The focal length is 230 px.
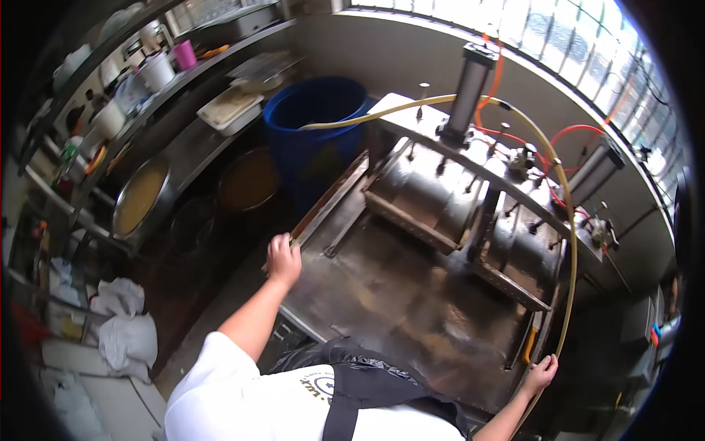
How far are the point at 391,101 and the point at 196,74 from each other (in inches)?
32.23

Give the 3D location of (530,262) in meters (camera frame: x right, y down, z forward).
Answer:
(0.619, 0.128, 0.573)

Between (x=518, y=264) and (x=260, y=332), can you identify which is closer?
(x=260, y=332)

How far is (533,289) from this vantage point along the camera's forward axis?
51.6 centimetres

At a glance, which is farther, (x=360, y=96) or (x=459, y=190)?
(x=360, y=96)

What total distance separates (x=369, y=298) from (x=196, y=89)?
188.7 centimetres

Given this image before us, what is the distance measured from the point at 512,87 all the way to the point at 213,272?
8.024 ft

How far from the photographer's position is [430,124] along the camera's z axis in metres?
0.613

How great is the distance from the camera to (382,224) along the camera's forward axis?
795mm

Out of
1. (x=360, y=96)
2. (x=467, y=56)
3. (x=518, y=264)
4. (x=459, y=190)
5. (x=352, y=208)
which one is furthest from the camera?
(x=360, y=96)

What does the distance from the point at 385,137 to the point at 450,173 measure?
1.015 ft

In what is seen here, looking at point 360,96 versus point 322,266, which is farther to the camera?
point 360,96

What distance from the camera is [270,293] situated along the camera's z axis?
49.3 centimetres

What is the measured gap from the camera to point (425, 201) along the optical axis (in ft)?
2.295

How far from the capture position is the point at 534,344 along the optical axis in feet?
1.725

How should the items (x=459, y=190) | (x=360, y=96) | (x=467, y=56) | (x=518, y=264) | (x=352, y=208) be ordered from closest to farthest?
(x=467, y=56), (x=518, y=264), (x=459, y=190), (x=352, y=208), (x=360, y=96)

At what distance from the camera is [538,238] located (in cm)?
59.8

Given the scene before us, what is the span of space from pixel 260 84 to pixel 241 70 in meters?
0.216

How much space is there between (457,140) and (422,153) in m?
0.245

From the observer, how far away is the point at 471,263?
2.345 feet

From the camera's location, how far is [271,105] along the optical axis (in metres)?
0.961

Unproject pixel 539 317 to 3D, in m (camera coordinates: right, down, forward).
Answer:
(0.742, 0.357, 0.581)

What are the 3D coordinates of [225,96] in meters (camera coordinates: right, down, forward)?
(-0.734, -0.767, 1.052)
